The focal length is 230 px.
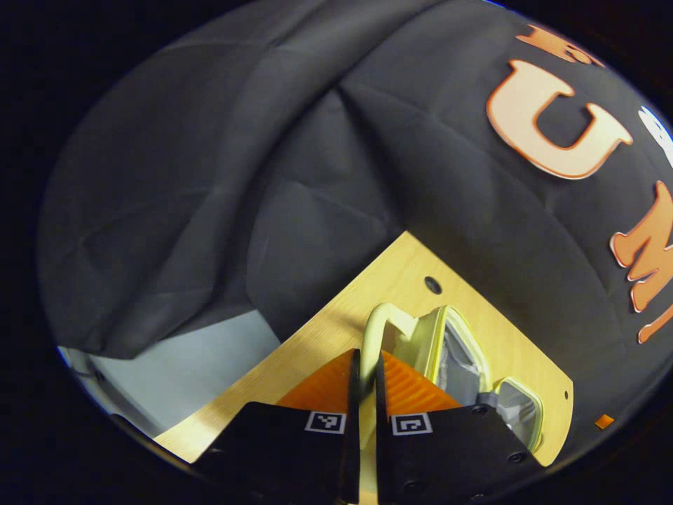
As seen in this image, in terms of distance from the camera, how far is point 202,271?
626 millimetres

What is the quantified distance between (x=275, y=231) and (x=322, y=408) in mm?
716

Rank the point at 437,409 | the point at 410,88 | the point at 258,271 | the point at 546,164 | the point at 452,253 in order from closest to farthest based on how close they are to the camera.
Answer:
the point at 437,409
the point at 546,164
the point at 410,88
the point at 452,253
the point at 258,271

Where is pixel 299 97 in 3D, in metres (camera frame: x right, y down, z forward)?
(-0.107, -0.420, 0.412)

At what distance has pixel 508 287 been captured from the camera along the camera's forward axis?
496mm

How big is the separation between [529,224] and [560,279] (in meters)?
0.213

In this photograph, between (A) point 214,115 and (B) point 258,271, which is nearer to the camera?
(A) point 214,115

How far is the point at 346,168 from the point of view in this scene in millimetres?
597

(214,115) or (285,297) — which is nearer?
(214,115)

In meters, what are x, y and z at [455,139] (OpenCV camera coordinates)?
(0.259, -0.298, 0.400)

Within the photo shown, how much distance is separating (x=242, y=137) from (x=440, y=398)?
580 mm

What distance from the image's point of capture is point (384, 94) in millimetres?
420

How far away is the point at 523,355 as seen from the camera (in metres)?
0.455

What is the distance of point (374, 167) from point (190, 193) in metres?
0.483

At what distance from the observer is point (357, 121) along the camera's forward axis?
51.3 centimetres

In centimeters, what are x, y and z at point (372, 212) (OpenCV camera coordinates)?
(10.5, -13.7, 65.1)

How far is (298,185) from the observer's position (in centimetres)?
66.2

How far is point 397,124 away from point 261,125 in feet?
1.085

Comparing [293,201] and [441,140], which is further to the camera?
[293,201]

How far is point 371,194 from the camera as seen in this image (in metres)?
0.622

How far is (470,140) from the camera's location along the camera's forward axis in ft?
1.244

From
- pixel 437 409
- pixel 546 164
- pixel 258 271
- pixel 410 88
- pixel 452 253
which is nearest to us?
pixel 437 409

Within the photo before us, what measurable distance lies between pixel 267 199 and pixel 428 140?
20.37 inches
